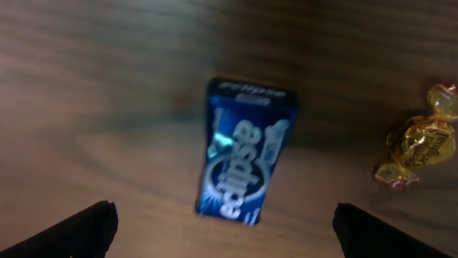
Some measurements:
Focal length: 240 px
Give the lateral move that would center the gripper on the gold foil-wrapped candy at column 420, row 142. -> Right: 9cm
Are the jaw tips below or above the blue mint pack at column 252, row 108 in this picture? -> Below
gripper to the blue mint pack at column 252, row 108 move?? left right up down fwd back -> Right: 1cm / up: 4cm / forward: 2cm
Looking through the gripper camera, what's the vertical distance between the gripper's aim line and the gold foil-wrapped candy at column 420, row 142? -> Up: 2cm
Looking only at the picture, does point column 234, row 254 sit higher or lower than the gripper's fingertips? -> Lower
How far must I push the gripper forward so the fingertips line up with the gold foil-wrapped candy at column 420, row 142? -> 2cm
